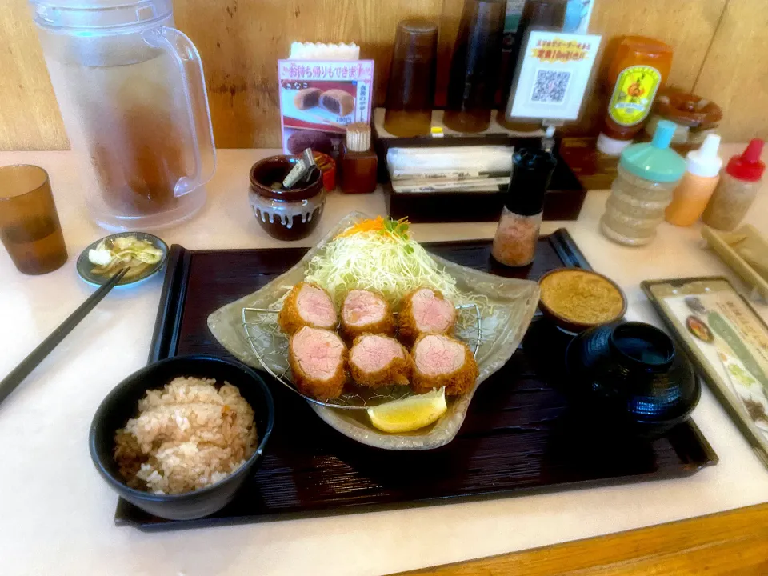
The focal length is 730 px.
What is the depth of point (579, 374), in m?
0.54
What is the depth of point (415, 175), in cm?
74.4
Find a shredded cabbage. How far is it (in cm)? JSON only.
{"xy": [381, 267], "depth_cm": 64.1}
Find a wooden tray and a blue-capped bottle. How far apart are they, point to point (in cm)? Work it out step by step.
Wooden tray: pixel (379, 480), depth ≈ 51.7 cm
Blue-capped bottle: pixel (643, 189), depth ≈ 70.8 cm
Difference across the image ≈ 34.7 cm
Depth difference = 70.8 - 51.7 = 19.1 cm
Distance = √(difference across the image² + depth difference²) = √(34.7² + 19.1²) = 39.6 cm
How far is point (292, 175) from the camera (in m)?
0.68
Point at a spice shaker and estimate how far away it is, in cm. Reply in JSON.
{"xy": [524, 206], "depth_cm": 66.5}
